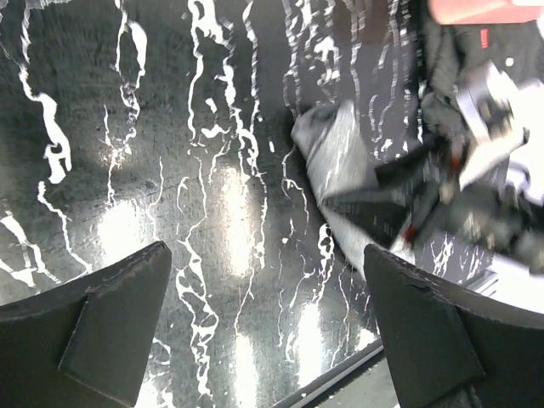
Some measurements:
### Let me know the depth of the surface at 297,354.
15.1 in.

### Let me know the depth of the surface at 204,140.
10.3 in.

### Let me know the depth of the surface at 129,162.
9.1 in.

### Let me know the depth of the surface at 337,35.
13.0 in.

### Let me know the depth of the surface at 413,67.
16.6 in.

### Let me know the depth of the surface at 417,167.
10.5 in.

